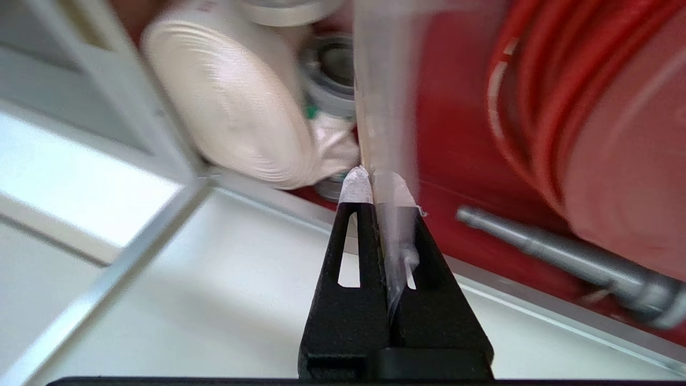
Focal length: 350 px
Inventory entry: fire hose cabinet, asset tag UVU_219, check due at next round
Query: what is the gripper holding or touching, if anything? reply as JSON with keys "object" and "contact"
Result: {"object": "edge of a translucent or pale door or panel", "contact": true}
Query: Distance of point (x=270, y=47) from the lens? Use a full sentence.
Result: Point (x=270, y=47) is at a depth of 0.351 m.
Query: What depth would a depth sensor at the camera report for point (x=505, y=366)? Use a full sentence.
Result: The camera's distance to point (x=505, y=366) comes out to 0.439 m.
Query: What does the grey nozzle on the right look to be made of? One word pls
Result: Metal
Query: Relative to point (x=95, y=45), how far back does point (x=320, y=145) sit? Use a full sentence.
Result: Behind point (x=95, y=45), at a greater camera distance, sits point (x=320, y=145), by 0.136 m.
Query: Range to the dull metal nozzle at (x=562, y=258)? Use a full sentence.
Result: The picture puts the dull metal nozzle at (x=562, y=258) at a depth of 0.476 m.
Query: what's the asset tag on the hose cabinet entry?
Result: UVU_219
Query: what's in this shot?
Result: A black gripper with pale fingertips is at the edge of a door or panel in front of a red cabinet holding a rolled white hose, a coiled red hose and a grey nozzle.
